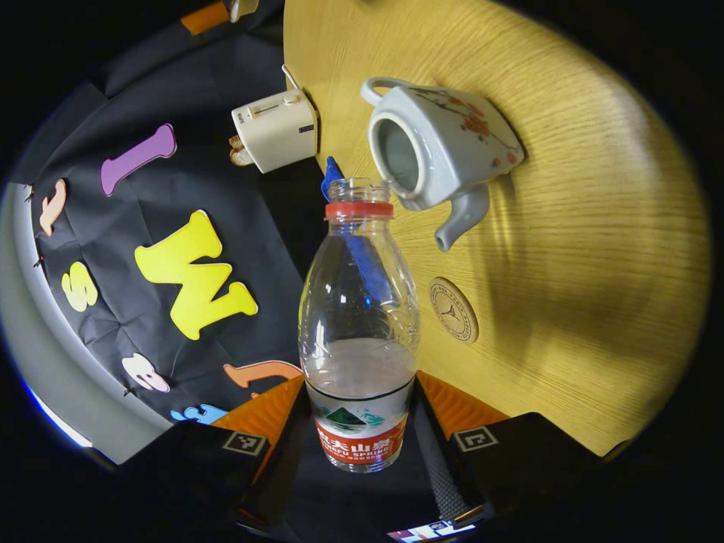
(1) I'd like the distance from the camera to the bottle at (x=359, y=332).
Solution: 0.090 m
(2) Report the depth value at the toaster at (x=275, y=130).
Solution: 0.314 m
(3) Depth-wise, how much farther is pixel (x=162, y=347) than pixel (x=355, y=413)?
Solution: 0.451 m
(4) Calculate the distance from the bottle at (x=359, y=332) to the toaster at (x=275, y=130).
Solution: 0.392 m
(5) Find the distance between pixel (x=402, y=410) and the camera.
Solution: 0.101 m
